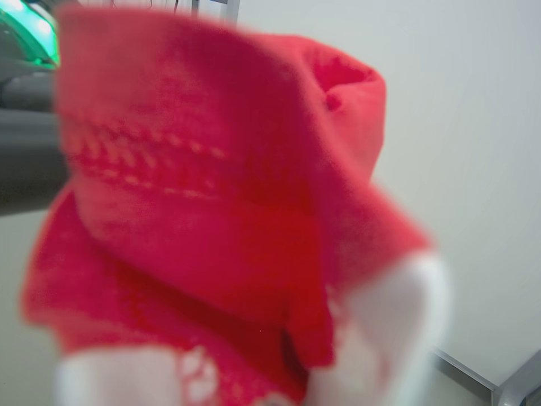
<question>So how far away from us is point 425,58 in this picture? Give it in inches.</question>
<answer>Depth: 18.8 in.</answer>
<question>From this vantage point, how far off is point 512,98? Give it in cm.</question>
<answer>About 41.2 cm from the camera.</answer>
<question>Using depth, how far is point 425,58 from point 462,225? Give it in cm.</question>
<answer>About 33.4 cm.</answer>
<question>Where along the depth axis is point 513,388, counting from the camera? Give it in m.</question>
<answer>It's roughly 0.533 m from the lens.</answer>
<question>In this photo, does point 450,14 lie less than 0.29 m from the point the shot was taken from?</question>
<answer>no</answer>
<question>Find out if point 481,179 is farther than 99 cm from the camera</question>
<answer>no</answer>
